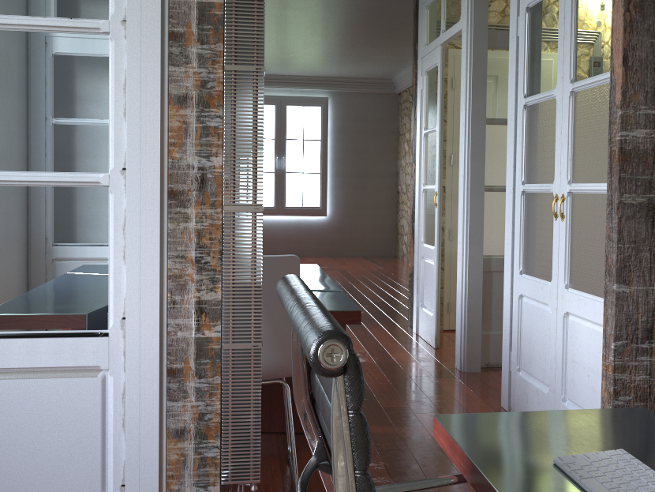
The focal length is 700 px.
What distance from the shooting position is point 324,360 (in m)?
0.61

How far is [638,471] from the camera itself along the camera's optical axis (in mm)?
1004

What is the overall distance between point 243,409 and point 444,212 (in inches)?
152

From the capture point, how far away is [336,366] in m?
0.61

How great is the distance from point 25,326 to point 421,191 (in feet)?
12.6

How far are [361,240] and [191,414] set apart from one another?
9934mm

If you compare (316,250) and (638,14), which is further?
(316,250)

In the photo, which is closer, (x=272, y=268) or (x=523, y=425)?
(x=523, y=425)

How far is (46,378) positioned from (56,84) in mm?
834

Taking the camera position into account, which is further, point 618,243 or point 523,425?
point 618,243

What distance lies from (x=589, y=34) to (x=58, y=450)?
246 centimetres

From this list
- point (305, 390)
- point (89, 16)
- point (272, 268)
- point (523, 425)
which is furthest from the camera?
point (272, 268)

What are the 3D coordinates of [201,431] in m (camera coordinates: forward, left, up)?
(2.06, 0.36, -0.54)

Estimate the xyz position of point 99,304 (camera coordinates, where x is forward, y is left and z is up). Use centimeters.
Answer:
(203, 65, -17)

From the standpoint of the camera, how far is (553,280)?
123 inches

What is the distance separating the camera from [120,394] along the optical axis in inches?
80.6

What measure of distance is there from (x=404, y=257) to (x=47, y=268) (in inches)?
380

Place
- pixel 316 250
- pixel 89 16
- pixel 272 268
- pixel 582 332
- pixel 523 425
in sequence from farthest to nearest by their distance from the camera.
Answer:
pixel 316 250, pixel 582 332, pixel 272 268, pixel 89 16, pixel 523 425

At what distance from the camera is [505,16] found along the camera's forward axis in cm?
558

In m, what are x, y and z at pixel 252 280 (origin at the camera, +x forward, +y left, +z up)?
(2.02, 0.22, -0.10)

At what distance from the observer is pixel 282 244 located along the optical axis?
11765 millimetres

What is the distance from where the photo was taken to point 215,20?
6.46ft

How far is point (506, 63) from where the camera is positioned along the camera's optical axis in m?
4.42
